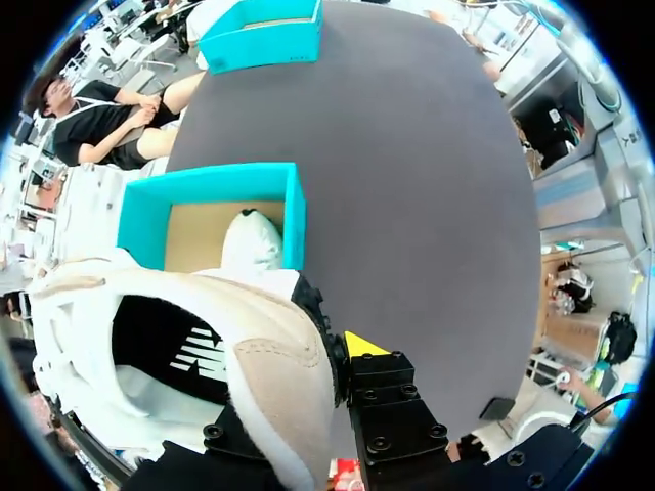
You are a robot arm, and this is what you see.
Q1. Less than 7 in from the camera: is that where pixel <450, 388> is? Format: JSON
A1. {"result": false}

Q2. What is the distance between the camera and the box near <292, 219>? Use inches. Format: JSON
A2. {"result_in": 9.1}

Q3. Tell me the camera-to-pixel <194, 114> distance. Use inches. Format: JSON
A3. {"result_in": 15.4}

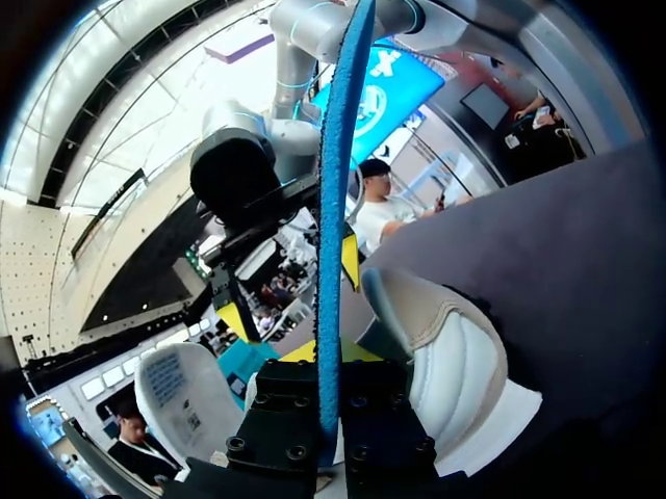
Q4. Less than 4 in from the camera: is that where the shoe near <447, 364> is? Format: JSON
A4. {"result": true}

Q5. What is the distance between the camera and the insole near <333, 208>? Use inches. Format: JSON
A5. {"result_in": 2.4}

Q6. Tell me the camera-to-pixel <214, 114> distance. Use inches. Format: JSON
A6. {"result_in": 9.4}

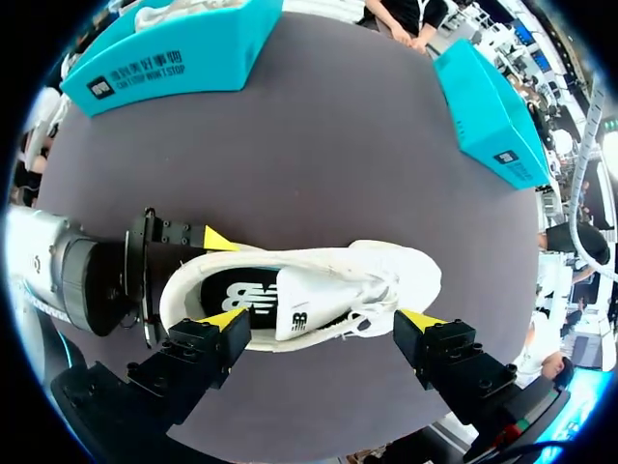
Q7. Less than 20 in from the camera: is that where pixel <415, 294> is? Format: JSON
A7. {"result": true}

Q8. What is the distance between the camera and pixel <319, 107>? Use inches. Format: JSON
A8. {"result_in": 9.6}

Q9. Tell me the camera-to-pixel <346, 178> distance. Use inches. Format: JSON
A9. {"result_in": 9.8}

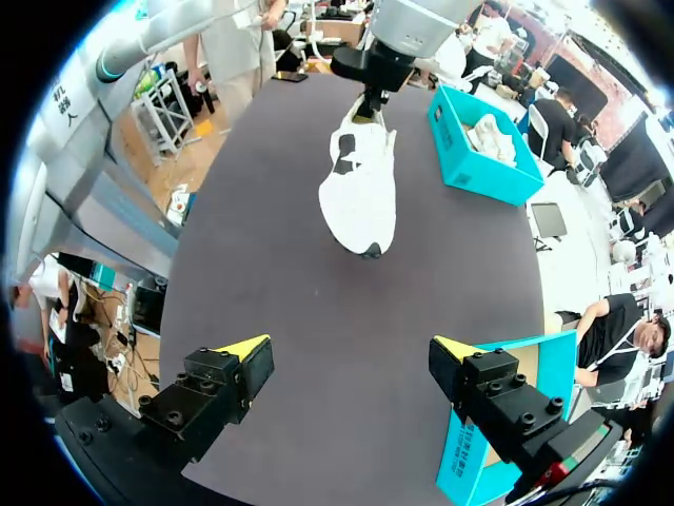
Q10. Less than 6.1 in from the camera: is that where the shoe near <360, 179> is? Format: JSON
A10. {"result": false}

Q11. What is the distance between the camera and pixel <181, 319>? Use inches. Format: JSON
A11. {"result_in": 14.0}

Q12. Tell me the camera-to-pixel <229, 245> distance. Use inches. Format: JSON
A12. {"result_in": 16.6}

